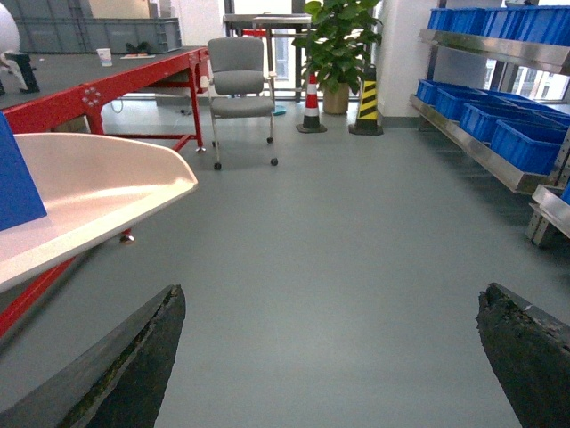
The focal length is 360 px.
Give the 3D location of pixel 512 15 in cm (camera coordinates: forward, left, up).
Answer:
(183.1, -114.1, 105.5)

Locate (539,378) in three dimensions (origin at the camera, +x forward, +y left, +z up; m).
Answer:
(0.075, -0.052, -0.033)

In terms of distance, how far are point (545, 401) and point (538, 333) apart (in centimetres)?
1.3

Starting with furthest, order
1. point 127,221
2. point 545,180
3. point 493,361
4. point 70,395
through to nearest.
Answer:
1. point 545,180
2. point 127,221
3. point 493,361
4. point 70,395

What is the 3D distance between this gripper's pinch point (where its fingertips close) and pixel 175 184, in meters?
0.212

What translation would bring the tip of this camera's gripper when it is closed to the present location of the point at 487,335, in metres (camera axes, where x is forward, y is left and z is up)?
(-0.010, -0.042, -0.007)

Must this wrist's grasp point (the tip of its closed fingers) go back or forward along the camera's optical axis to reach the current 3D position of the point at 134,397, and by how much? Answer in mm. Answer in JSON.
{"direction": "back", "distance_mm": 25}

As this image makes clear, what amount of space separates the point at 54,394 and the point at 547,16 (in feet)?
6.987

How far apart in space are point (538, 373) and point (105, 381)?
0.088 metres

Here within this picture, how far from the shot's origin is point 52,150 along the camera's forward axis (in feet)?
0.953

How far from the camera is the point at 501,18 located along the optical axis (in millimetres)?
1932

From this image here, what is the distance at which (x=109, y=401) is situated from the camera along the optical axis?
6.9 centimetres

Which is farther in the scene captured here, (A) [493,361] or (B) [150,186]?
(B) [150,186]

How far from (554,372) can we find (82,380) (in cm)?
9.1

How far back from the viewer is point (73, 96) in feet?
4.447

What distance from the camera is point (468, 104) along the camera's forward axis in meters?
2.282

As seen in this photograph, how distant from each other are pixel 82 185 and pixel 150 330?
269 mm

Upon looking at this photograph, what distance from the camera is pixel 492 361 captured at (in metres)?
0.090

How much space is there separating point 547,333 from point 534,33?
6.899 ft

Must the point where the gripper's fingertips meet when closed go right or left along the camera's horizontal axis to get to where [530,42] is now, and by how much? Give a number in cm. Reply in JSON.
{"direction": "right", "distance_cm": 110.1}

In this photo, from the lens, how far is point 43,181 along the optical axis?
0.288m

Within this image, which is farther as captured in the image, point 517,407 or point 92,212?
point 92,212

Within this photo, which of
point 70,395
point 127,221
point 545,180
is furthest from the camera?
point 545,180

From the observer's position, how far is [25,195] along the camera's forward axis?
26.0 cm

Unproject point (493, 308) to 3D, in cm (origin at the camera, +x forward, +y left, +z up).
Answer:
(8.9, -5.1, -2.2)

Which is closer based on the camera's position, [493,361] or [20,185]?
[493,361]

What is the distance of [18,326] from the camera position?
135.2 centimetres
